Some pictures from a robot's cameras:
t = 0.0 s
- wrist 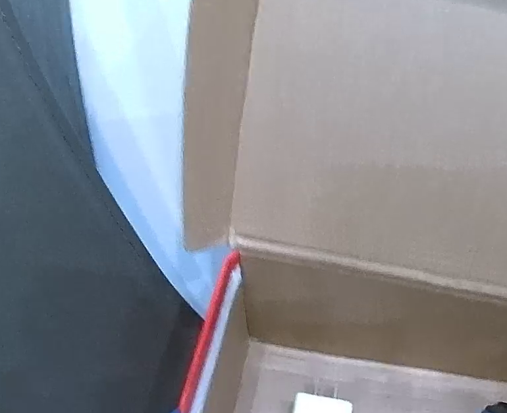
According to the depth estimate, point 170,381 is 29 cm from the camera.
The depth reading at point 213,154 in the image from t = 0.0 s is 23 cm.
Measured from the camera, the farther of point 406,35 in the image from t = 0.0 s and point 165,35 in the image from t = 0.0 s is point 165,35 in the image from t = 0.0 s.
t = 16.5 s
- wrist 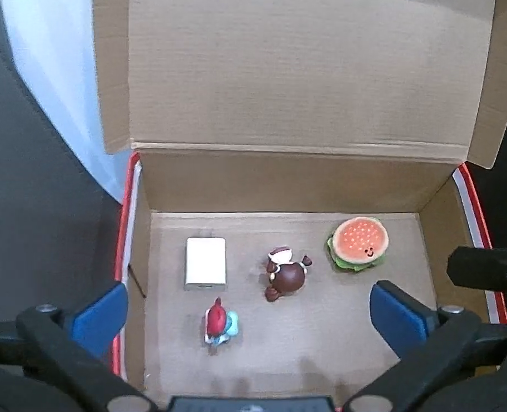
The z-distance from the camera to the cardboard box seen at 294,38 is 30 cm.
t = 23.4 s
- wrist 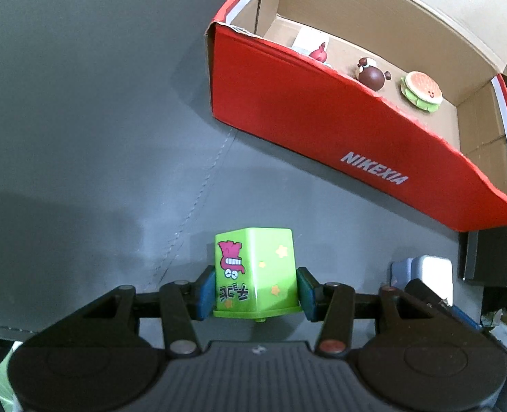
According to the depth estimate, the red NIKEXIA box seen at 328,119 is 16 cm from the camera.
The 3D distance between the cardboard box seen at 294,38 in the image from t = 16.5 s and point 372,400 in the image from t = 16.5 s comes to 29 cm.
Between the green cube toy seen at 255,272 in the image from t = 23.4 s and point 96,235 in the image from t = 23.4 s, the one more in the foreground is the green cube toy seen at 255,272 in the image from t = 23.4 s.
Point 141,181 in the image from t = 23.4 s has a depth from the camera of 19 cm.
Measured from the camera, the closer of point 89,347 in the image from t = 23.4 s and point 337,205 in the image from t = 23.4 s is point 89,347 in the image from t = 23.4 s.
